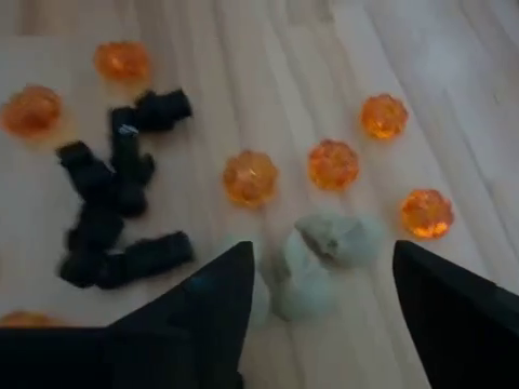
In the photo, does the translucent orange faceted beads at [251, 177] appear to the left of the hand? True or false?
true
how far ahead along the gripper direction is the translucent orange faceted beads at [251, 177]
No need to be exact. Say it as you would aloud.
forty-three millimetres
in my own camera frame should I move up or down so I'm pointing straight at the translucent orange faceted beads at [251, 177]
up
